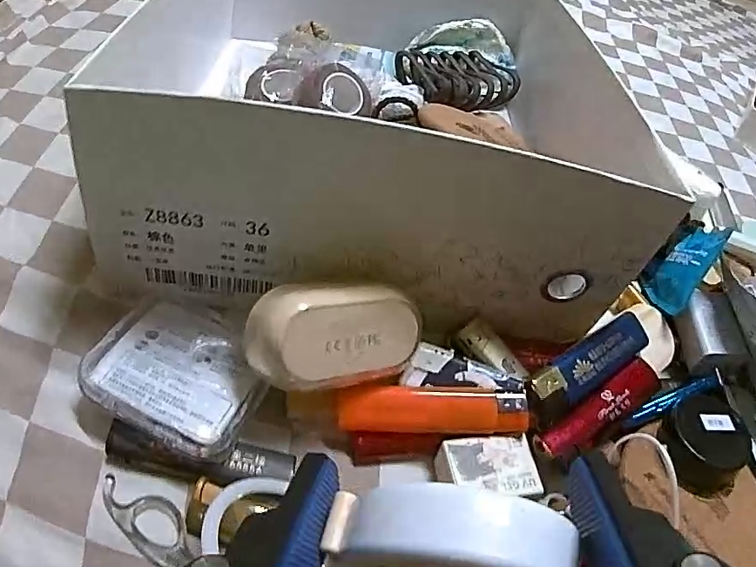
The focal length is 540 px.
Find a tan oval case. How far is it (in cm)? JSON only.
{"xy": [332, 336], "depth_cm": 19.9}
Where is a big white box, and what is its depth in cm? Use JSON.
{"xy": [386, 202], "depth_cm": 20.1}
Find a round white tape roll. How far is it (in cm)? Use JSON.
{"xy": [459, 546], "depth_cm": 8.8}
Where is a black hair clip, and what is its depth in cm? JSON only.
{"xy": [455, 79], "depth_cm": 36.0}
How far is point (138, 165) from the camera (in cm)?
17.0
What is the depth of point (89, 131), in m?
0.154
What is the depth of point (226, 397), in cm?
20.1
